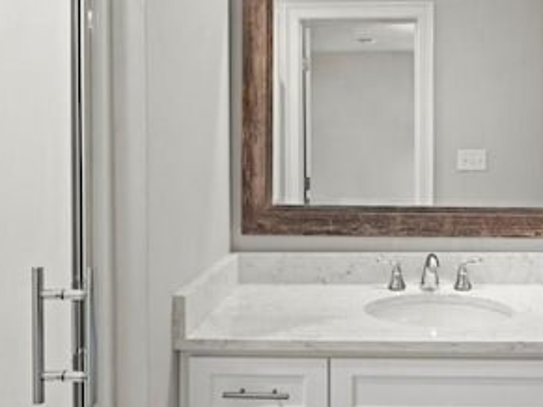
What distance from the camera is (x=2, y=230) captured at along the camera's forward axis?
1352mm

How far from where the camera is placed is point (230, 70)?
2.24 meters

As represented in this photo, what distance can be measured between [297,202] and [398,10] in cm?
67

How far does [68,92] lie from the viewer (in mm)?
1388

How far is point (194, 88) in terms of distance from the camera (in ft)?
5.94

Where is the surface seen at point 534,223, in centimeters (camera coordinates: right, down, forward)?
(81, 6, 215)

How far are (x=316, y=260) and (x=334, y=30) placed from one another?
71cm

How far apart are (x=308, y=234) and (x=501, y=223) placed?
23.5 inches

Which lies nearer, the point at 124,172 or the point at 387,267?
the point at 124,172

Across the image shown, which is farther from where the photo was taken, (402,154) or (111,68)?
(402,154)

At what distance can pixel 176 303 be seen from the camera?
1638 millimetres

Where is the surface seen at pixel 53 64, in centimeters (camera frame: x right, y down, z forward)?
(-40, -26, 138)

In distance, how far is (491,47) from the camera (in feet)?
7.05

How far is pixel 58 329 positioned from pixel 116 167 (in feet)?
1.08

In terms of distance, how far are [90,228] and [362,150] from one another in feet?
3.32

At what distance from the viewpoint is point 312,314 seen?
1856 mm

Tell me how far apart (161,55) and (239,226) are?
32.7 inches

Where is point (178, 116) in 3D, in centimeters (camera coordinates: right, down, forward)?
(-21, -20, 167)

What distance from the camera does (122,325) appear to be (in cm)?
149

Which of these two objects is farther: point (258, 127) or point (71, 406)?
point (258, 127)

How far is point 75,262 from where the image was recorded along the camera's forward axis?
4.65 ft
